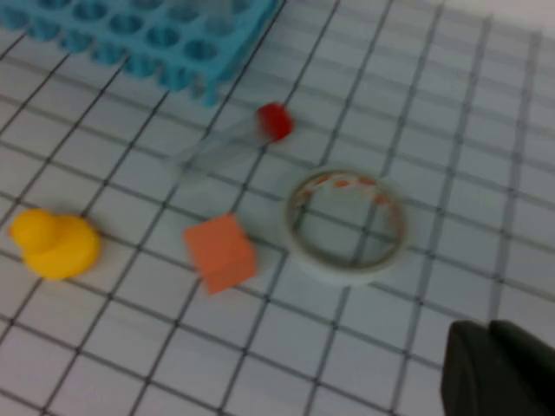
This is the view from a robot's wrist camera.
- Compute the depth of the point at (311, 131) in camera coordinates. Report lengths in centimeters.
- 44.6cm
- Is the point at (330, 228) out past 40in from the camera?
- no
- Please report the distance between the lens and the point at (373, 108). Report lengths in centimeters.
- 46.5cm
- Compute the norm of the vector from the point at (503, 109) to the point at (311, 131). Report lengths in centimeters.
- 17.7cm
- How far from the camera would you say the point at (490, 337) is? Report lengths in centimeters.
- 10.3cm
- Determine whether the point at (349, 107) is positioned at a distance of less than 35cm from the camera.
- no
